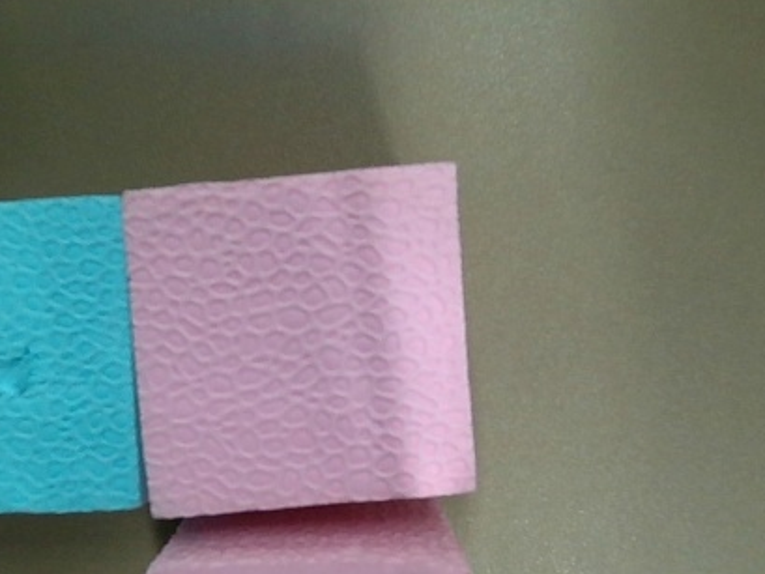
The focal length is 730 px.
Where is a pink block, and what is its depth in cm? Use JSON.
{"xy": [298, 301], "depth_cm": 13.0}
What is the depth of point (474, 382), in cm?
19.3
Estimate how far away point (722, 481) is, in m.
0.194
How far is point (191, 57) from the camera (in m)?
0.190
